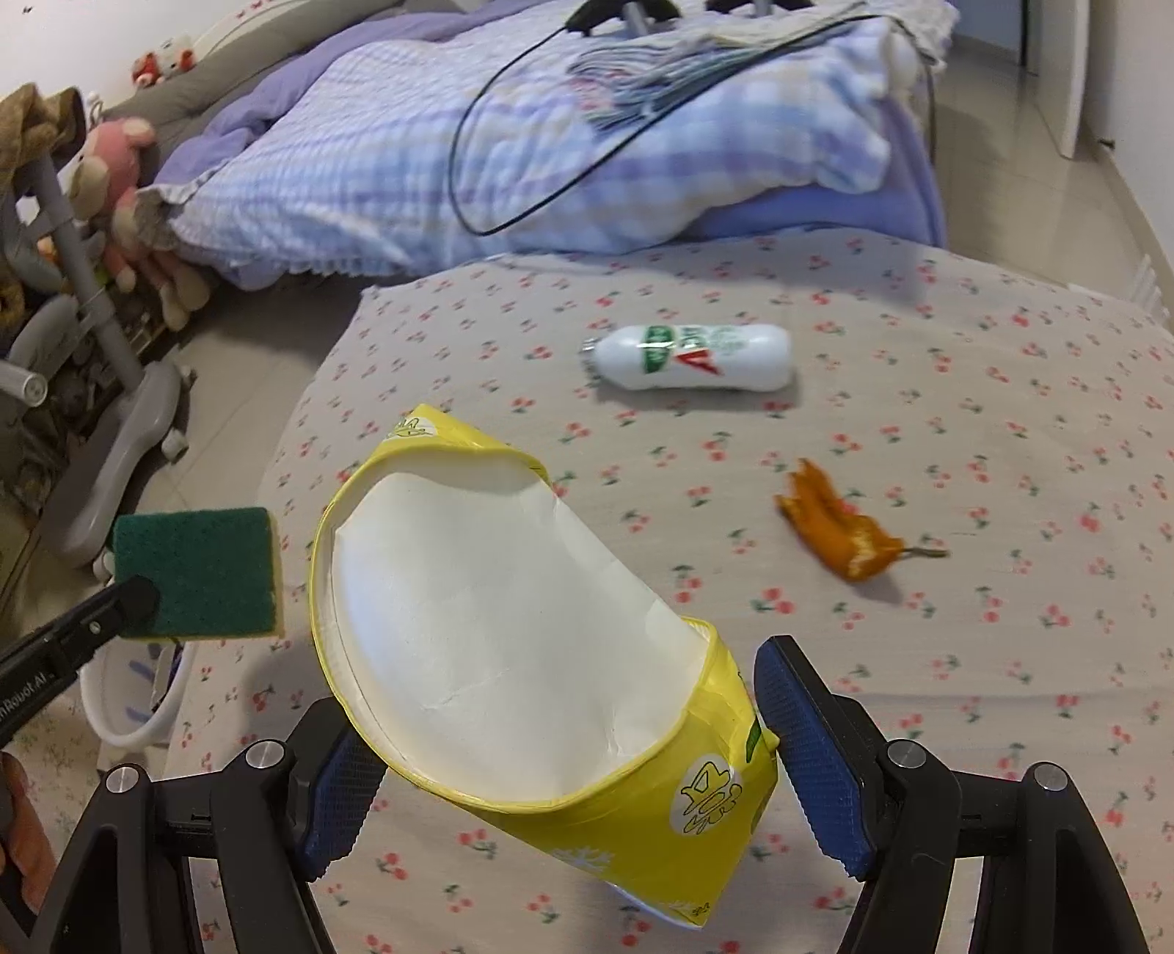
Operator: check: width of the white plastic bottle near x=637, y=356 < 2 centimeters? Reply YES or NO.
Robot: NO.
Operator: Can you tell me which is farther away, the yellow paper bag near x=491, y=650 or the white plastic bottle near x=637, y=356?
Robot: The white plastic bottle.
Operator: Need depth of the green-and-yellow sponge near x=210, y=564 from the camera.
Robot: 210 millimeters.
